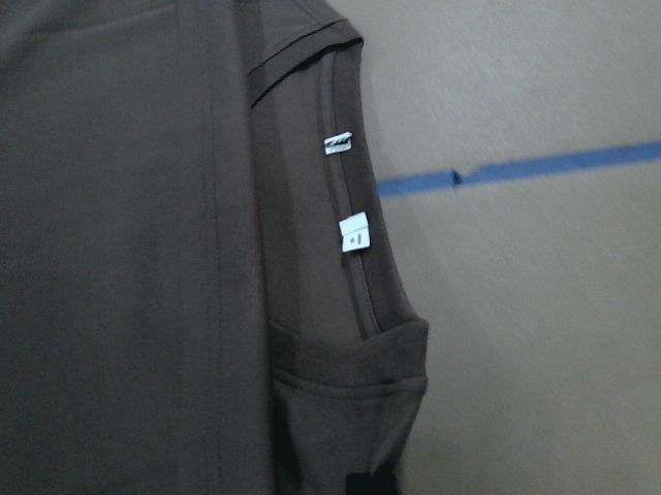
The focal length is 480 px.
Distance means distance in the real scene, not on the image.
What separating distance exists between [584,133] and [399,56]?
103 mm

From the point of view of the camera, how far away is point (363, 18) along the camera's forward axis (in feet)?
0.905

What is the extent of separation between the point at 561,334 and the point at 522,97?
0.120 metres

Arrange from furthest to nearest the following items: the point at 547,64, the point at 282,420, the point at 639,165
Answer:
1. the point at 547,64
2. the point at 639,165
3. the point at 282,420

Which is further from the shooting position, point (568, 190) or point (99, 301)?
point (99, 301)

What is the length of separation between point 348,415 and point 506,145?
5.77 inches

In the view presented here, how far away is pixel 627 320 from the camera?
0.648 ft

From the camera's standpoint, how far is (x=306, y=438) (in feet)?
0.609

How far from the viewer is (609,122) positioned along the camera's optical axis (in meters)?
0.229

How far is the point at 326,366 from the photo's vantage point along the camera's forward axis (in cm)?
19.7

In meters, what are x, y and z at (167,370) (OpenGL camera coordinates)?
(-0.077, -0.059, -0.225)

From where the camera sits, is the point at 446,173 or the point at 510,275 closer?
the point at 510,275

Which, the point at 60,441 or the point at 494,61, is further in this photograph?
the point at 494,61

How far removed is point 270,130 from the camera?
0.259 meters

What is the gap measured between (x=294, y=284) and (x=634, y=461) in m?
0.153

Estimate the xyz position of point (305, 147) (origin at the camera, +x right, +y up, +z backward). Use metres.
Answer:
(-0.014, 0.052, -0.252)

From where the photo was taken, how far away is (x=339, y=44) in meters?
0.266

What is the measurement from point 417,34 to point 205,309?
0.612 feet

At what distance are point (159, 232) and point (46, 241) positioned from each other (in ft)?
0.219

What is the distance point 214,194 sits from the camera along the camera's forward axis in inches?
9.74

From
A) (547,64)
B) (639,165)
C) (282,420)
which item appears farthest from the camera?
(547,64)

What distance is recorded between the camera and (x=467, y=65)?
252mm

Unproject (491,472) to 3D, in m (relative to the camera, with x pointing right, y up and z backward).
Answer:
(0.061, -0.087, -0.183)
